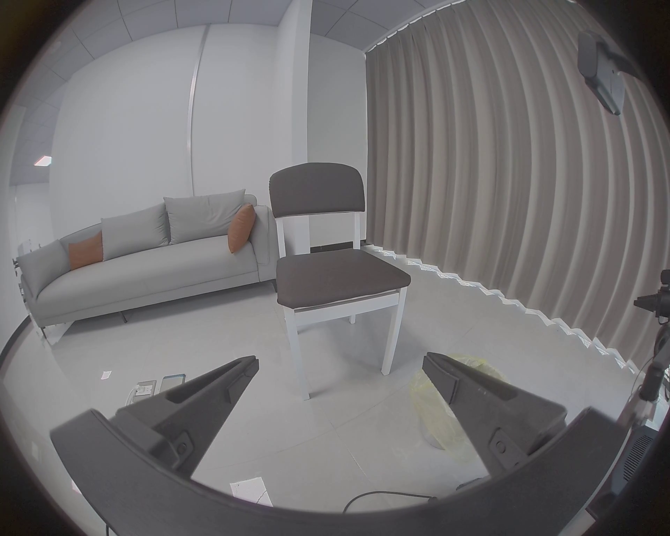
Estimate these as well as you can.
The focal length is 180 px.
Q: Would you say the spot at pixel (281, 400) or the spot at pixel (462, 261) is farther from the camera? Reply in plain English.
A: Of the spot at pixel (281, 400) and the spot at pixel (462, 261), the one farther from the camera is the spot at pixel (462, 261).
Q: Would you say the spot at pixel (491, 207) or the spot at pixel (396, 429) is farther from the camera? Reply in plain English.
A: Of the spot at pixel (491, 207) and the spot at pixel (396, 429), the one farther from the camera is the spot at pixel (491, 207).
Q: Would you say the spot at pixel (328, 113) or the spot at pixel (463, 269) is farther from the camera? Reply in plain English.
A: Of the spot at pixel (328, 113) and the spot at pixel (463, 269), the one farther from the camera is the spot at pixel (328, 113).
Q: Give the depth of the spot at pixel (293, 139) relative to the camera. Reply in plain English.
A: From the lens, the spot at pixel (293, 139) is about 41.5 in away.
Q: The spot at pixel (463, 269) and the spot at pixel (491, 207): distance? Reply in plain English.
A: Measured point to point, the spot at pixel (463, 269) and the spot at pixel (491, 207) are 23.4 in apart.
Q: Length of the straight line joining the spot at pixel (281, 400) and the spot at pixel (293, 139)? Reply in plain English.
A: The distance from the spot at pixel (281, 400) to the spot at pixel (293, 139) is 57.7 in.
Q: In the actual world, the spot at pixel (328, 113) is how far from the spot at pixel (396, 429)? Reply in plain English.
A: The distance of the spot at pixel (328, 113) from the spot at pixel (396, 429) is about 106.7 in.
